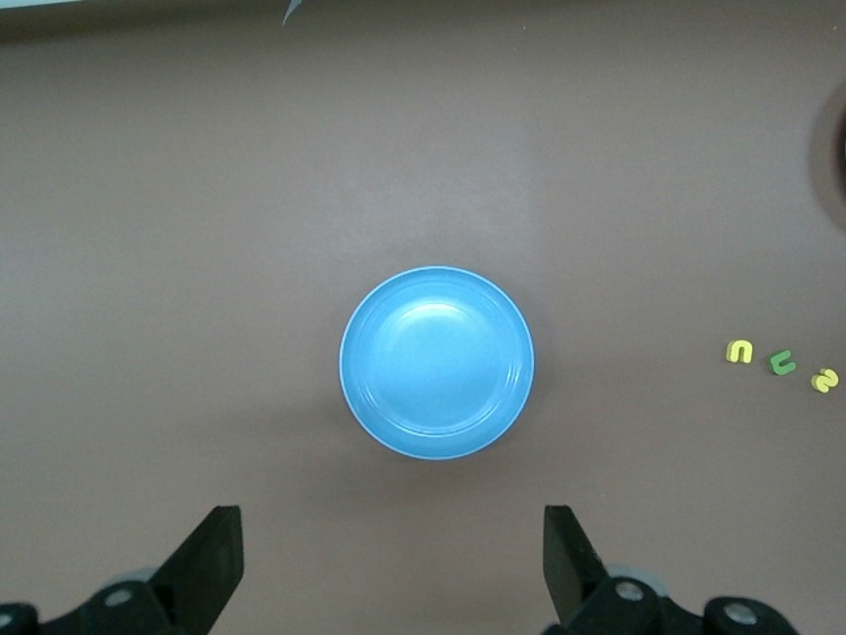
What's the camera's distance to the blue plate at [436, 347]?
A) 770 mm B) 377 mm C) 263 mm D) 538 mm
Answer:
D) 538 mm
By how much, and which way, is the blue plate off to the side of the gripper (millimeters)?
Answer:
20 mm to the right
